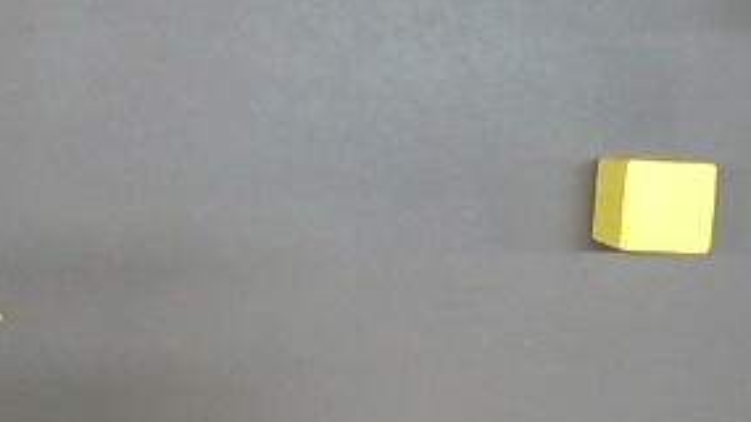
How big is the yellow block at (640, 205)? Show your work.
Real size ~ 6.2 cm
Endpoints: (596, 205), (715, 205)
Apparent size = 715 - 596 = 119 px
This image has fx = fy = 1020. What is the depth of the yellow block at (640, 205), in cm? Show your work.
Distance = focal length * real size / apparent size = 1020 * 6.2 / 119 = 53.1 cm
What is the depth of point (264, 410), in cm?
60.3
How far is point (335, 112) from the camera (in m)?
0.589
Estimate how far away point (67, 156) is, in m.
0.590
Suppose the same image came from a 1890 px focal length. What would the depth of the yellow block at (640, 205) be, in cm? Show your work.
Distance = focal length * real size / apparent size = 1890 * 6.2 / 119 = 98.5 cm
